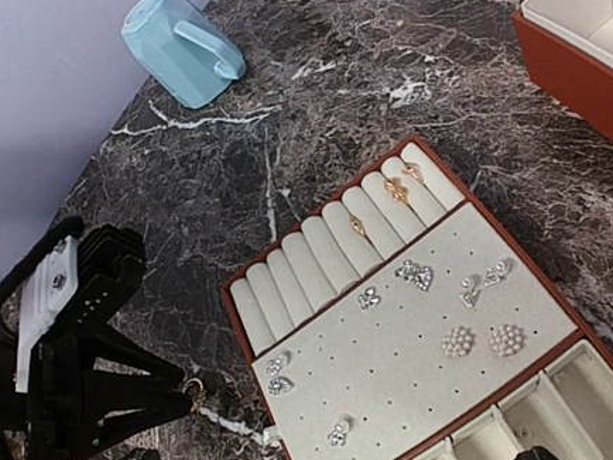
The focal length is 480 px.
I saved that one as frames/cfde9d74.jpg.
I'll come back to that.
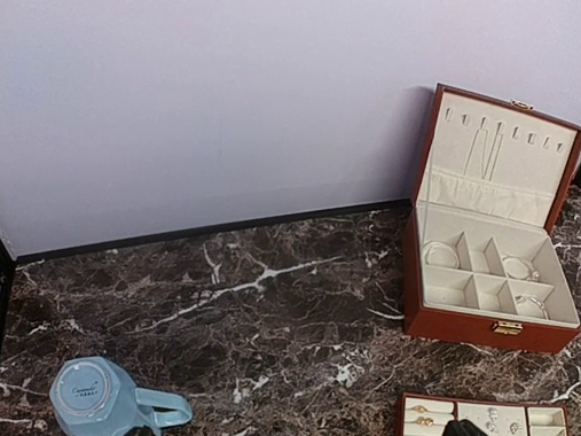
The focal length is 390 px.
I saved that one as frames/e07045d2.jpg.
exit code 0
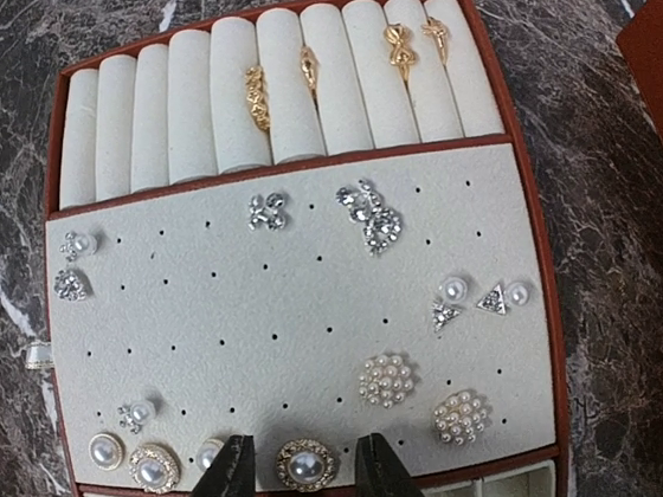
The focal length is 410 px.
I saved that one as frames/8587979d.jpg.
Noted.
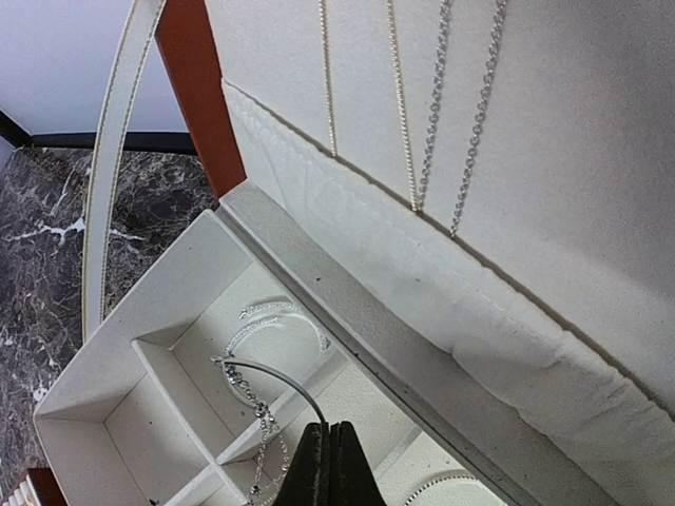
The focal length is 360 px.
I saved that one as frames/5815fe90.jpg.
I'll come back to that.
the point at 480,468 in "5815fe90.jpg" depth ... 9.7 centimeters.
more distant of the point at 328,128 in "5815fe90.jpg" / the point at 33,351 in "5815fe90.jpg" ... The point at 33,351 in "5815fe90.jpg".
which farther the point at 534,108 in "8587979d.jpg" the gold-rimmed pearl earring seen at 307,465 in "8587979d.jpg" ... The point at 534,108 in "8587979d.jpg".
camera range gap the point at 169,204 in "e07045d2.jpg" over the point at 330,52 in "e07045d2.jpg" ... 8.7 centimeters.
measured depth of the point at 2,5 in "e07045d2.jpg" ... 28.7 centimeters.
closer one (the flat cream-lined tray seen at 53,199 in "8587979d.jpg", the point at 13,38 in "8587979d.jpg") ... The flat cream-lined tray seen at 53,199 in "8587979d.jpg".
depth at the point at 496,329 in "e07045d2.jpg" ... 39.9 centimeters.
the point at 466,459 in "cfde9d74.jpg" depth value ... 18.9 centimeters.
